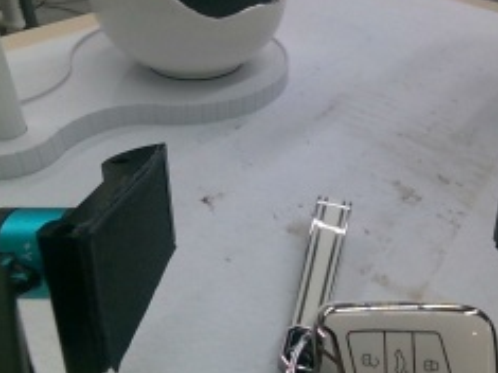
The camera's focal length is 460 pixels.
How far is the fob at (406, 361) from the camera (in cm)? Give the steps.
Actual size ≈ 6.2 cm
Edge pixels: (321, 361), (496, 361)
Apparent size = 496 − 321 = 175 px
Depth = focal length × actual size ÷ apparent size = 460 × 6.2 ÷ 175 = 16.3 cm
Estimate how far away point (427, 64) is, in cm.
42.0
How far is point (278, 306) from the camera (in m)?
0.200
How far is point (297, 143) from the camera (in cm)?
30.0
